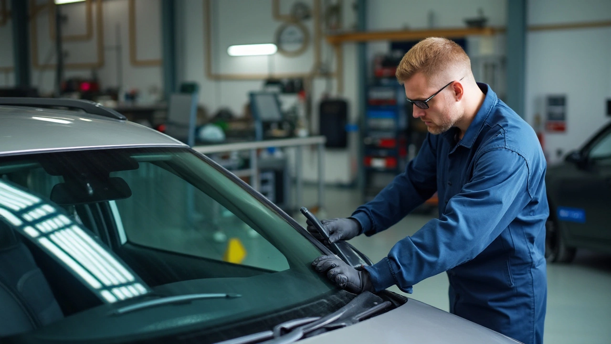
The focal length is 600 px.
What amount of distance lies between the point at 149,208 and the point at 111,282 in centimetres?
127

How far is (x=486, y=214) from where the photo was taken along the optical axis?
1489mm

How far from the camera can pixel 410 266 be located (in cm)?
146

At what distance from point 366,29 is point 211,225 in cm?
520

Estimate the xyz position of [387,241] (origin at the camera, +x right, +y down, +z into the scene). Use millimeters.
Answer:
(754, 636, 5531)

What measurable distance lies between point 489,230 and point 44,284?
1050mm

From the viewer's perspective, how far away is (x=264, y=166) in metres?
6.61

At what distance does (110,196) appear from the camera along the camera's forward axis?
159cm

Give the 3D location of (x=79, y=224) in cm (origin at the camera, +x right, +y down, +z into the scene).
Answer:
(-54, 13, 145)

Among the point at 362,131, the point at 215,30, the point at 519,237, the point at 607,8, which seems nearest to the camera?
the point at 519,237

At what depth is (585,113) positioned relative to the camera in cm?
751

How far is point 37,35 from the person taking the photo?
43.4 feet

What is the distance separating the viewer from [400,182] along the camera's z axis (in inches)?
79.0

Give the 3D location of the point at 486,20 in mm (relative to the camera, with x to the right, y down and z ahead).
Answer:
(2291, -1915, 7656)

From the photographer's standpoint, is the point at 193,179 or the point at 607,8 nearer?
the point at 193,179

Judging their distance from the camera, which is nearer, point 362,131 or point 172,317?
point 172,317

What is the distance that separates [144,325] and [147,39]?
10763 millimetres

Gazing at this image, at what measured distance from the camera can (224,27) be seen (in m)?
10.4

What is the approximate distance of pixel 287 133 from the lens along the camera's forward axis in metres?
7.18

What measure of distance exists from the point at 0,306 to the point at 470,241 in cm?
108

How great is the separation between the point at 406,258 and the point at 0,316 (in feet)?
3.02

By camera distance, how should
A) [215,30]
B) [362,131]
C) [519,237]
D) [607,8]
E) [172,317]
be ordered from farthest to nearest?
[215,30] > [362,131] > [607,8] > [519,237] > [172,317]
